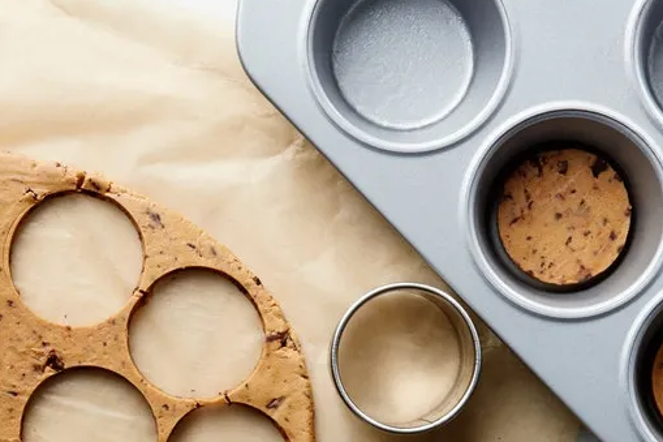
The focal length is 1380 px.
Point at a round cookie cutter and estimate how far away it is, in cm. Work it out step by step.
Pixel: (463, 359)
Opposite edges: (330, 376), (483, 346)
Apparent size = √((483 − 330)² + (376 − 346)²) = 156 px
Actual size ≈ 5.6 cm
Distance from the camera = focal length × actual size ÷ apparent size = 1380 × 5.6 ÷ 156 = 49.5 cm
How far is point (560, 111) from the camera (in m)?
0.474
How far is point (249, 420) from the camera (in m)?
0.518
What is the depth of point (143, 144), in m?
0.517
